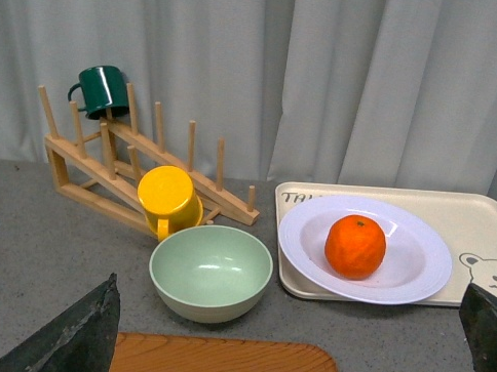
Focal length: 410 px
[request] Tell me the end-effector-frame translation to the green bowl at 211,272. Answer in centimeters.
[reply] 5.7 to the left; 24.2 down; 33.1 forward
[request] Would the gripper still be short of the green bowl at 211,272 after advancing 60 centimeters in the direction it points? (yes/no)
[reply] no
